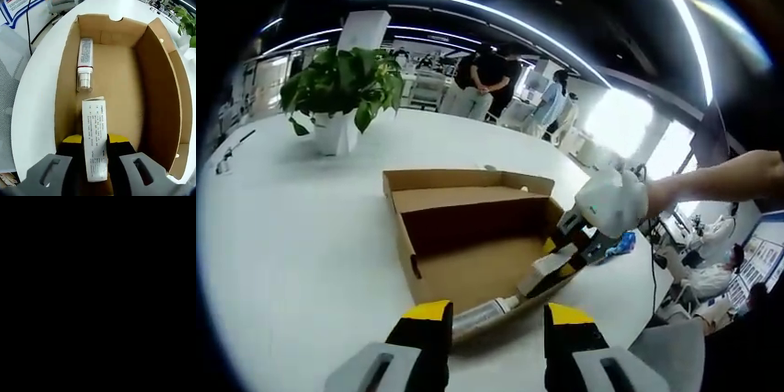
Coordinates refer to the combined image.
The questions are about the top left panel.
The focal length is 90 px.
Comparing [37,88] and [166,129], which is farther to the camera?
[37,88]

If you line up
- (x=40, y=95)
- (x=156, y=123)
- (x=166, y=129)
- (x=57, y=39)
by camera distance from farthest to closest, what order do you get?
(x=57, y=39)
(x=40, y=95)
(x=156, y=123)
(x=166, y=129)

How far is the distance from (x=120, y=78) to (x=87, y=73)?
7.0 cm

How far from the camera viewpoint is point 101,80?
0.164m

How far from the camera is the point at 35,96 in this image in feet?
0.506

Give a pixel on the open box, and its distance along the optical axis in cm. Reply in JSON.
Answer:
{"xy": [160, 81], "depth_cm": 11.9}

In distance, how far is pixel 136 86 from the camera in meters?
0.170

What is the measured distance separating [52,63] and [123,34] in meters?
0.178

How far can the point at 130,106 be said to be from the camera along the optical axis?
16.0 cm

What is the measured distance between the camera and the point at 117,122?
15.2 cm

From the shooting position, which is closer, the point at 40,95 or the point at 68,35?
the point at 68,35

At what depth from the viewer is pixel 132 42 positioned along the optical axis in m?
0.171

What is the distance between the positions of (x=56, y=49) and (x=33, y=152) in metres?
0.264

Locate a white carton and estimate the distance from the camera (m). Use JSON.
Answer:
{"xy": [95, 137], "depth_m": 0.091}

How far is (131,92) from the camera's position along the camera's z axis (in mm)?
166

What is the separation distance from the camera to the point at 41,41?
18.5 cm

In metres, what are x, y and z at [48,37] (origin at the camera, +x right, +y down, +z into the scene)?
(-0.158, -0.196, 0.190)

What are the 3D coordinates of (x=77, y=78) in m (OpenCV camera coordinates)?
(-0.035, -0.034, 0.145)

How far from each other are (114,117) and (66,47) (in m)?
0.135
